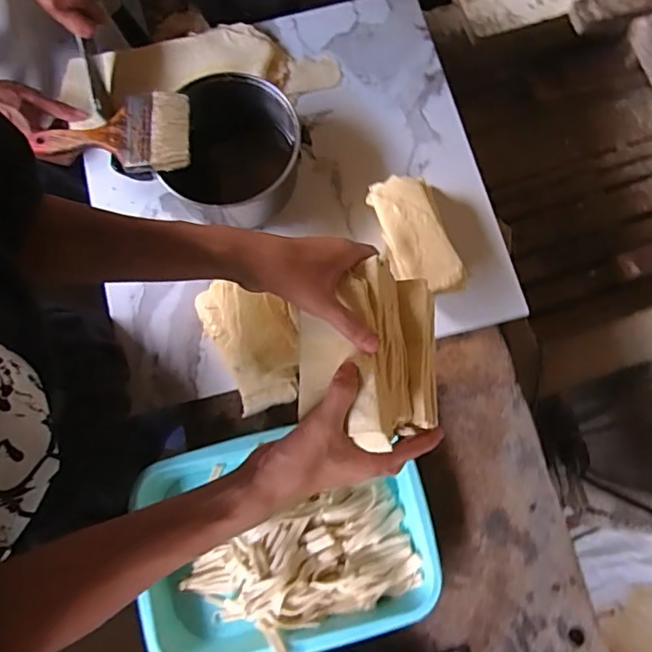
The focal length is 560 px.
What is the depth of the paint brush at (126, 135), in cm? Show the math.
Edge pixels: (28, 138), (189, 133)
Real size across the view ≈ 17.9 cm
Size in pixels = √((189 − 28)² + (138 − 133)²) = 161 px
Depth = focal length × real size / size in pixels = 560 × 17.9 / 161 = 62.3 cm
